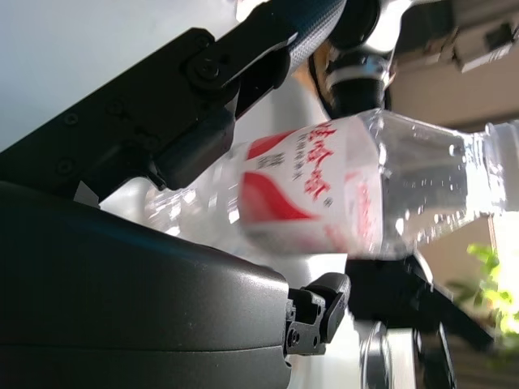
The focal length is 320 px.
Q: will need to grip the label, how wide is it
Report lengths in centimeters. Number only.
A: 8
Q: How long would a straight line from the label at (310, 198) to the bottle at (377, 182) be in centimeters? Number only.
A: 3
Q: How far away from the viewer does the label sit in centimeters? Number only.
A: 16
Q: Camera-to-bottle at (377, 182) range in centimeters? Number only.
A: 15
